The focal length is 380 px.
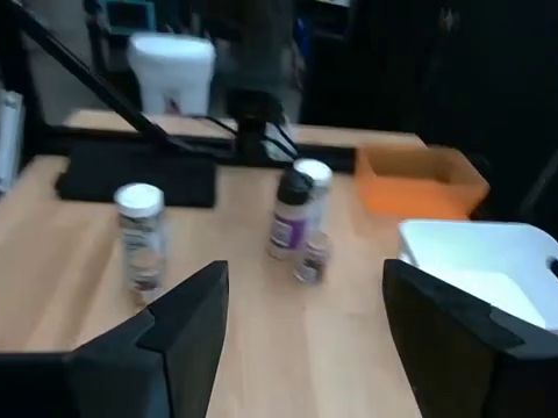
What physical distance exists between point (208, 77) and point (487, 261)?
75.46 inches

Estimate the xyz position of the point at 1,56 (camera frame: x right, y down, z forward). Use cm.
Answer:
(-40.1, -22.1, 53.0)

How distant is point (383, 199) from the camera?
58.0 cm

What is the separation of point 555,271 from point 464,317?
0.497 m

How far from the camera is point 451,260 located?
1.644 feet

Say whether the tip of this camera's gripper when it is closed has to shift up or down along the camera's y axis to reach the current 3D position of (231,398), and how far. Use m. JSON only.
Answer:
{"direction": "down", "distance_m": 0.155}

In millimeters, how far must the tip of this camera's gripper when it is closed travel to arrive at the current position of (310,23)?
266

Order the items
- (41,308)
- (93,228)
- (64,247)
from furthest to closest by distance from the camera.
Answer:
(93,228)
(64,247)
(41,308)

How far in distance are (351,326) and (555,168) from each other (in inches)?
54.47

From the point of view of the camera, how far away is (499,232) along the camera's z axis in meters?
0.474

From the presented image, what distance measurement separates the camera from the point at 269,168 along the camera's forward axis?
0.673 metres

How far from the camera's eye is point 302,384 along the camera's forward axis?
0.361 m

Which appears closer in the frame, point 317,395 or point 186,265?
point 317,395

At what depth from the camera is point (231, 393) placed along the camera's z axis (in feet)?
1.137

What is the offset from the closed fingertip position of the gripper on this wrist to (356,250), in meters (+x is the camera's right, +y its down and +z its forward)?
(0.099, 0.038, 0.417)

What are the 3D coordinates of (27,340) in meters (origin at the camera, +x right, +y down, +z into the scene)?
(-0.248, 0.130, 0.361)

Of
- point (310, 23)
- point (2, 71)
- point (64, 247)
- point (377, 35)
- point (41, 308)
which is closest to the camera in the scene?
point (310, 23)

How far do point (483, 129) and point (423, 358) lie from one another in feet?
4.728

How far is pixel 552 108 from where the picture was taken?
125.6 cm

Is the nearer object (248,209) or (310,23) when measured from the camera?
(310,23)

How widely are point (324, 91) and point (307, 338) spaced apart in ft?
3.742

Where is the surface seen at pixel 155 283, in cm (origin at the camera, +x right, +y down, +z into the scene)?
(-12.9, 7.8, 38.9)

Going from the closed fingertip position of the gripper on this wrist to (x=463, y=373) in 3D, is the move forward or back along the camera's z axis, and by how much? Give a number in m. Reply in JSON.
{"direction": "back", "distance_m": 0.041}

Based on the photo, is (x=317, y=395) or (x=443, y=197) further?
(x=443, y=197)

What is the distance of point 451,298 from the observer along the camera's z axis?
3.11 inches

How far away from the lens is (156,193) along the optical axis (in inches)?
15.71

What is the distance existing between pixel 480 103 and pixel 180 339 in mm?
1429
